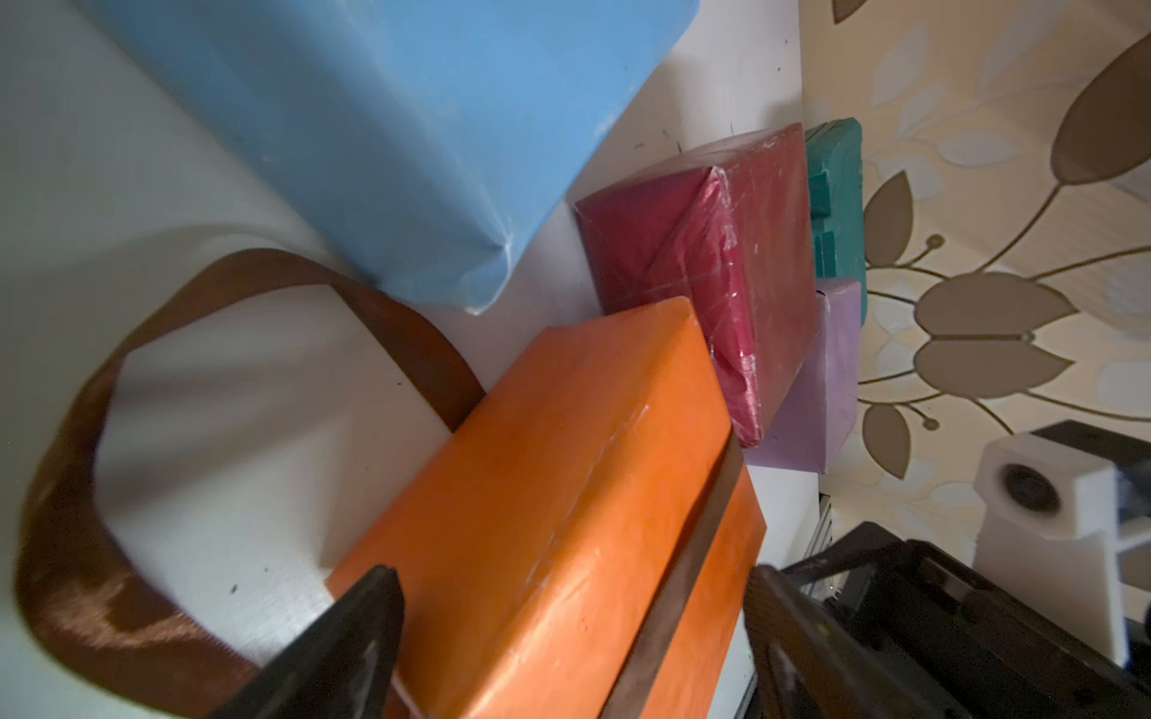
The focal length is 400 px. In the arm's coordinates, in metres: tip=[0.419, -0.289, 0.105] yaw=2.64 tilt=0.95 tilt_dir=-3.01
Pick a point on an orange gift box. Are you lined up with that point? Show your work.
Orange gift box: at (569, 540)
Spot straight below the gripper: (570, 583)
Offset right in the picture: about 0.002 m
Offset up in the picture: about 0.009 m
Picture right, in the arm's axes = (cos(yaw), sin(yaw)) = (cos(2.64), sin(2.64)) = (-0.877, 0.481)
Picture up, in the arm's axes = (-sin(yaw), cos(yaw)) = (-0.481, -0.877)
Move = offset right * picture right + offset up * picture up = 0.002 * (-0.877, 0.481) + 0.009 * (-0.481, -0.877) = (-0.006, -0.007) m
Target = tip + move = (0.419, -0.289) + (-0.006, -0.007) = (0.413, -0.296) m
Length of the move = sqrt((-0.006)^2 + (-0.007)^2) = 0.009 m
Lined up (within 0.02 m)? 0.009 < 0.02, so yes
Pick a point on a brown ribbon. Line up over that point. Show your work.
Brown ribbon: at (129, 622)
Spot straight below the gripper: (570, 583)
Offset right in the picture: about -0.070 m
Offset up in the picture: about -0.009 m
Picture right, in the arm's axes = (cos(yaw), sin(yaw)) = (cos(2.64), sin(2.64)) = (-0.877, 0.481)
Picture up, in the arm's axes = (-sin(yaw), cos(yaw)) = (-0.481, -0.877)
Move = offset right * picture right + offset up * picture up = -0.070 * (-0.877, 0.481) + (-0.009) * (-0.481, -0.877) = (0.066, -0.026) m
Target = tip + move = (0.419, -0.289) + (0.066, -0.026) = (0.485, -0.315) m
Length of the move = sqrt(0.066^2 + (-0.026)^2) = 0.071 m
Lined up before moving (within 0.02 m)? 0.071 >= 0.02, so no
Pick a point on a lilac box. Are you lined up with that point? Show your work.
Lilac box: at (813, 423)
Spot straight below the gripper: (570, 583)
Offset right in the picture: about 0.268 m
Offset up in the picture: about 0.012 m
Picture right, in the arm's axes = (cos(yaw), sin(yaw)) = (cos(2.64), sin(2.64)) = (-0.877, 0.481)
Picture up, in the arm's axes = (-sin(yaw), cos(yaw)) = (-0.481, -0.877)
Move = offset right * picture right + offset up * picture up = 0.268 * (-0.877, 0.481) + 0.012 * (-0.481, -0.877) = (-0.241, 0.118) m
Target = tip + move = (0.419, -0.289) + (-0.241, 0.118) = (0.178, -0.171) m
Length of the move = sqrt((-0.241)^2 + 0.118^2) = 0.268 m
Lined up (within 0.02 m)? 0.268 >= 0.02, so no
